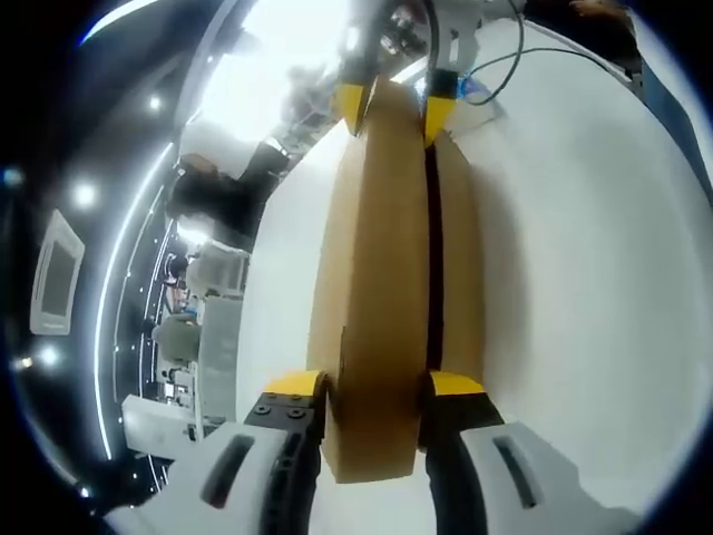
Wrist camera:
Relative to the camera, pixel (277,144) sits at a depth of 1.949 m.
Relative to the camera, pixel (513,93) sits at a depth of 0.219 m.
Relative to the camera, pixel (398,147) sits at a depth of 0.140 m.
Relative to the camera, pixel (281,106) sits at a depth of 2.061 m.
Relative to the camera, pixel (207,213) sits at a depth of 1.659 m.
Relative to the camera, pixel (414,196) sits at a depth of 0.130 m.
